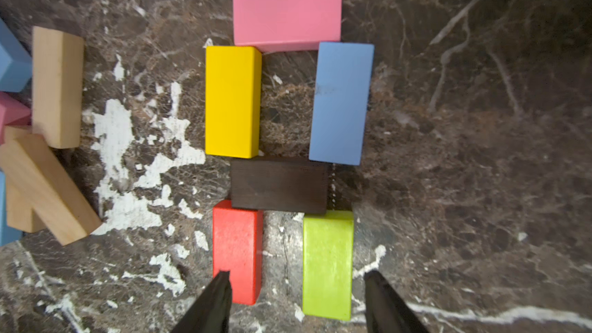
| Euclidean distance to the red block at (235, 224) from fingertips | 6.4 centimetres |
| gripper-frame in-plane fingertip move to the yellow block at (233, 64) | left 3.7 centimetres, up 7.1 centimetres |
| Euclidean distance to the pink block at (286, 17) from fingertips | 12.3 centimetres |
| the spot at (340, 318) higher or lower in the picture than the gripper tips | lower |
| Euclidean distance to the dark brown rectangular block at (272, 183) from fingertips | 5.7 centimetres |
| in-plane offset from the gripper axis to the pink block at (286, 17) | left 0.7 centimetres, up 9.3 centimetres |
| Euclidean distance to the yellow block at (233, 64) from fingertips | 11.2 centimetres |
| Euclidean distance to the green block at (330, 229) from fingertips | 4.6 centimetres |
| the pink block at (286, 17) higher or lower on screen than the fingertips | higher |
